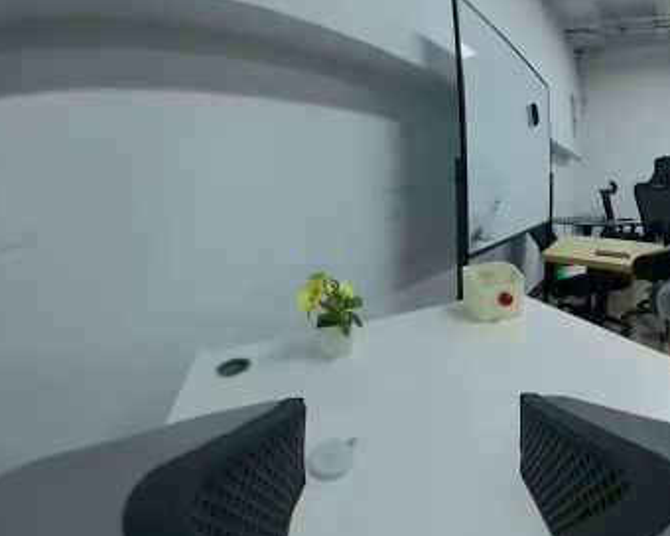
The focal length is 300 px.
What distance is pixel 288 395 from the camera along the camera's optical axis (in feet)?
1.521

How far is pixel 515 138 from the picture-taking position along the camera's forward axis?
1060 mm

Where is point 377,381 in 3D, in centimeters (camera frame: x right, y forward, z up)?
(6.3, 46.4, -18.3)

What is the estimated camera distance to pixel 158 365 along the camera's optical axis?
670mm

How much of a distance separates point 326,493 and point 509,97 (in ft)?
4.592

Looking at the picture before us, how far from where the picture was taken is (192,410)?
445mm

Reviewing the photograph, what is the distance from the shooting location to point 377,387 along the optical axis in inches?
17.71

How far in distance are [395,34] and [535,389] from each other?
101.0 centimetres

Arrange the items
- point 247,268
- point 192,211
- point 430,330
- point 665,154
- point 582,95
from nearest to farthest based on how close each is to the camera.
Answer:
point 430,330 → point 192,211 → point 247,268 → point 665,154 → point 582,95

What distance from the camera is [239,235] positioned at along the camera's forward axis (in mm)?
759

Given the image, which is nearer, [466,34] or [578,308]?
[466,34]

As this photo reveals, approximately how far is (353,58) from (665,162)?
2179 mm

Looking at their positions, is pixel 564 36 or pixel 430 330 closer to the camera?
pixel 430 330

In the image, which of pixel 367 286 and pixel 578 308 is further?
pixel 578 308

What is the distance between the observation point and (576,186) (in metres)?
3.263

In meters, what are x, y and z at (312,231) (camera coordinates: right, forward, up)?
(-0.068, 0.891, 0.107)

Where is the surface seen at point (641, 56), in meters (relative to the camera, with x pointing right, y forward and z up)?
(4.034, 2.111, 3.022)

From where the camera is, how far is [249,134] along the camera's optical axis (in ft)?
2.383

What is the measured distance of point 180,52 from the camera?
0.581 metres

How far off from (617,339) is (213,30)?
111.7 centimetres

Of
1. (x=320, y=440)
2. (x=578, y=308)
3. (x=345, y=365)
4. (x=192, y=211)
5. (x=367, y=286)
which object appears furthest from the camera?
(x=578, y=308)

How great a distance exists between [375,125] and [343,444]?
961mm

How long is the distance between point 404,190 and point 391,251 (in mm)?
251
